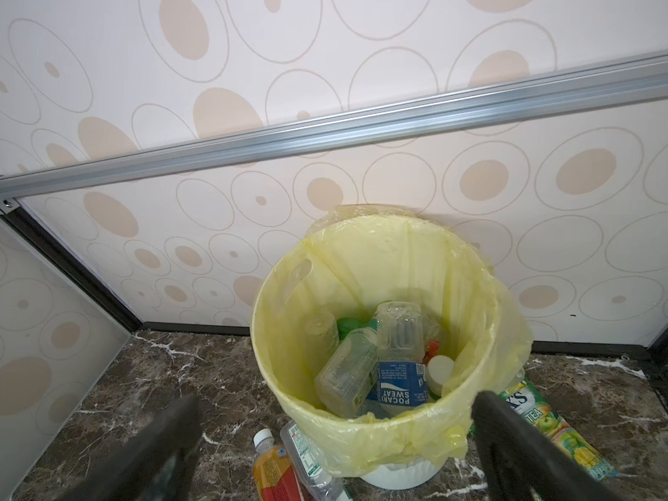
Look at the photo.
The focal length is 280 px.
Operator: Please tell me if, in the camera image, the end effector must shift up or down to be aimed at the orange-red bottle located at (x=275, y=481). Answer in JSON.
Robot: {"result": "down"}
Operator: Estimate the distance from the fingertips to the blue label located at (x=403, y=388). Use cm. No need to be exact. Answer in JSON.
Robot: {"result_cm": 28}
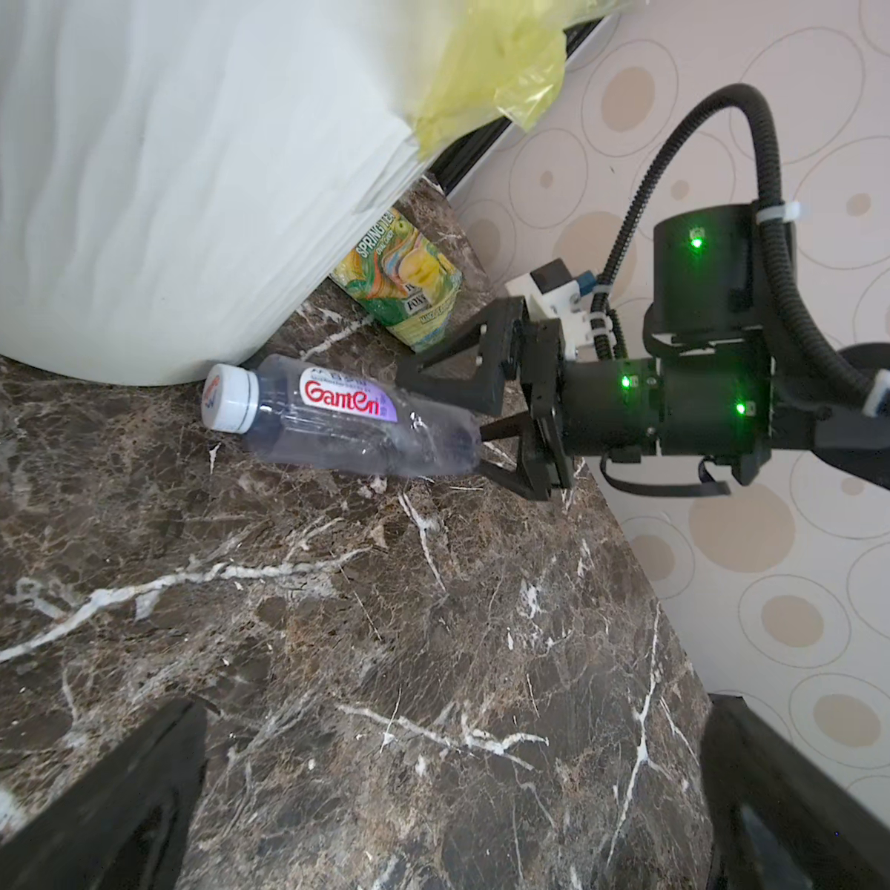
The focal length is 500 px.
Operator: Please tell me if, in the camera image, the end effector must shift up or down to be aimed at the green-yellow snack packet located at (x=394, y=273). Answer in JSON.
Robot: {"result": "up"}
Operator: Estimate the distance from the fingertips to the white ribbed bin located at (x=103, y=177). Use cm. No need to be exact. Answer in JSON.
Robot: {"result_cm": 18}
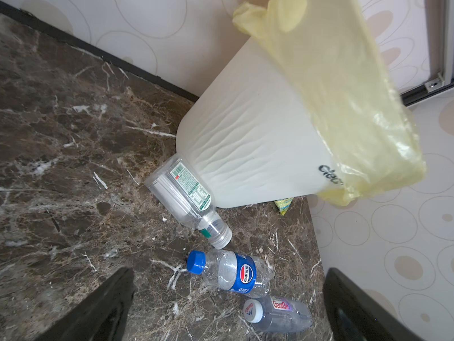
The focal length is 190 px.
Operator: Estimate the distance from the fingertips to the green-white label located at (x=185, y=179). Use cm. No need to be exact. Answer in JSON.
Robot: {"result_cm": 20}
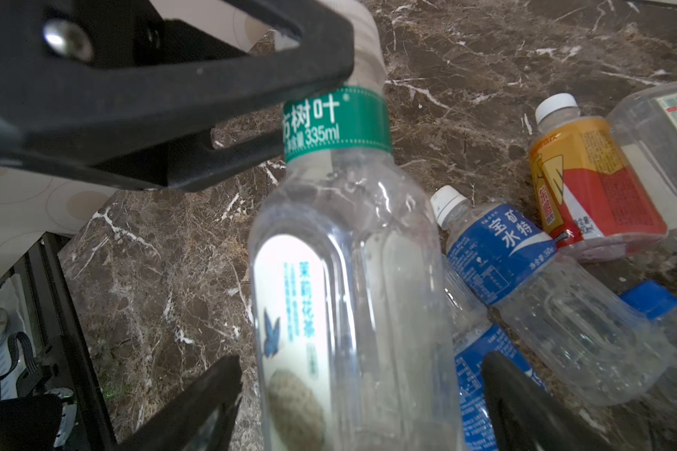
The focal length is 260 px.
Operator: Estimate the distance from the fingertips to the white cap located at (x=560, y=101). Use cm. No need to be exact. Answer in JSON.
Robot: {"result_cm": 26}
